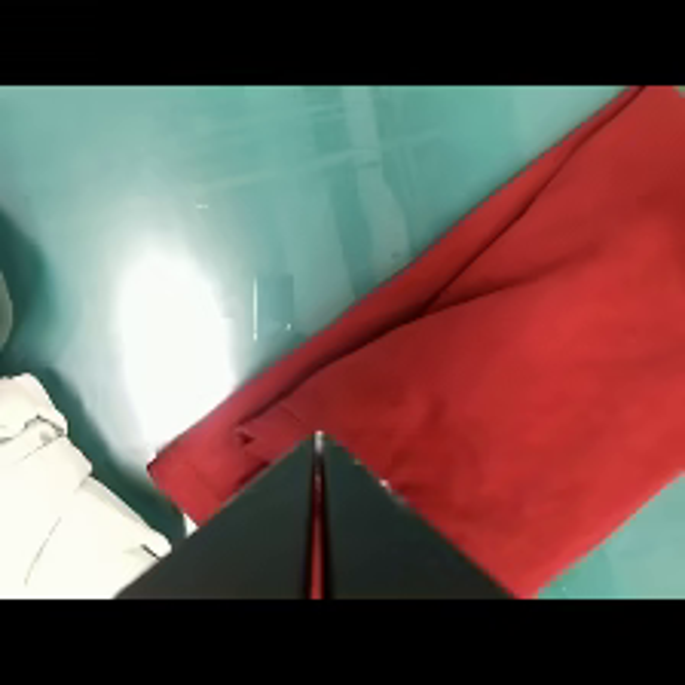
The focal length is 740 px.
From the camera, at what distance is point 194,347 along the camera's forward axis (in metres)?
0.399

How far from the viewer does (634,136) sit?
0.403 meters

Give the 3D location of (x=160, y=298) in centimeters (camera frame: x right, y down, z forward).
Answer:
(-8.6, -3.0, 39.8)

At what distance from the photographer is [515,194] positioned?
0.403 metres

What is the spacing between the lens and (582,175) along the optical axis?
40.2cm

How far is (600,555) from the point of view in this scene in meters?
0.414

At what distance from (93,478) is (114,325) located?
83 mm

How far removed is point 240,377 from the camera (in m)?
0.401

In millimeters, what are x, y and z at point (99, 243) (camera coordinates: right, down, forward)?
(-119, -60, 397)

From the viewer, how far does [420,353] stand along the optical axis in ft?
1.303

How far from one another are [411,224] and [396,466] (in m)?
0.133

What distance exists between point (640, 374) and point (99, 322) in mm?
298

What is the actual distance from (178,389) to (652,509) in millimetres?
273

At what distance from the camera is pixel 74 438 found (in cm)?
39.7

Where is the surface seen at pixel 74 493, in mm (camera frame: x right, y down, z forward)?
(-120, 69, 362)

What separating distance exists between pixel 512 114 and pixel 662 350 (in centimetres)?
15.4

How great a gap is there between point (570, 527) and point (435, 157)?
0.217 metres

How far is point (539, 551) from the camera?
0.405 meters
